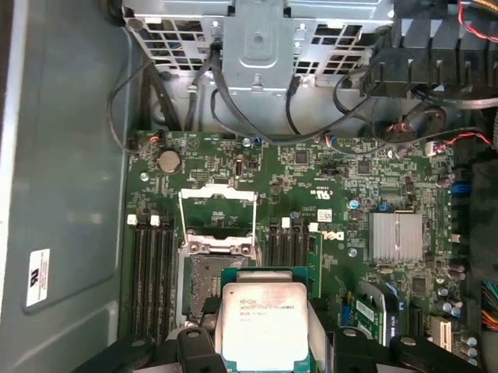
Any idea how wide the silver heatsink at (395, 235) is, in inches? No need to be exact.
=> Close to 2 in.
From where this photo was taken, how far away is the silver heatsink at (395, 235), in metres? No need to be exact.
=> Roughly 0.27 m.
